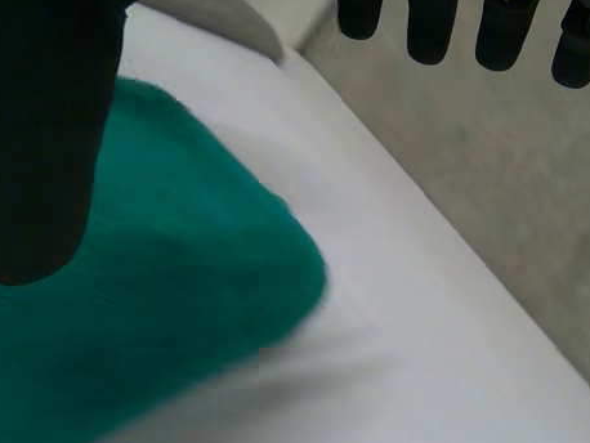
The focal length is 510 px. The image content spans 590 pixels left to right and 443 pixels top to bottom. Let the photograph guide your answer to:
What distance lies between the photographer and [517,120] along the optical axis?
67.5cm

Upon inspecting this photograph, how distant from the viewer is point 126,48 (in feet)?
1.484

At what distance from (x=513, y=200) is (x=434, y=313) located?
11.91 inches

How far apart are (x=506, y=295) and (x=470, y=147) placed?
0.715 ft

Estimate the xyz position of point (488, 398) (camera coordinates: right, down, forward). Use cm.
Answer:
(15.5, 14.2, 39.0)

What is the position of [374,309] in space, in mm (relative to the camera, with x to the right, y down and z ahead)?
(60, 66, 376)

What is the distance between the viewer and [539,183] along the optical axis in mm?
648

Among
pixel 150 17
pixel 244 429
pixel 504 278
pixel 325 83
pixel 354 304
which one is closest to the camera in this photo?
pixel 244 429

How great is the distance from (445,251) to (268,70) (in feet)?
1.102

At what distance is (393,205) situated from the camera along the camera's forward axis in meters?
0.607

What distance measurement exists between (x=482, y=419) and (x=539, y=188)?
39.2 cm

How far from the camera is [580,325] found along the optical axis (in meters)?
0.601

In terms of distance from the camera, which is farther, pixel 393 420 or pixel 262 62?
pixel 262 62

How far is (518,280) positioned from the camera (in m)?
0.655

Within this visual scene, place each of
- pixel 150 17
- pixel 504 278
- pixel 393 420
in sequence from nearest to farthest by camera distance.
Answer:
pixel 393 420
pixel 150 17
pixel 504 278

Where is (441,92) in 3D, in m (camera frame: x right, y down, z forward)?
(0.220, -0.195, 0.754)

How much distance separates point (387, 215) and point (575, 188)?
0.262m

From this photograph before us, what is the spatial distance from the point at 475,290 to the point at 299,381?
369 mm

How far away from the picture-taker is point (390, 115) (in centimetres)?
80.8

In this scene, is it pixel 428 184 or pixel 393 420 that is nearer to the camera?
pixel 393 420

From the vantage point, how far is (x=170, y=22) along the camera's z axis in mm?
580

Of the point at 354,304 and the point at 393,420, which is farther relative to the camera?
the point at 354,304

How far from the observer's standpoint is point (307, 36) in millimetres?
927
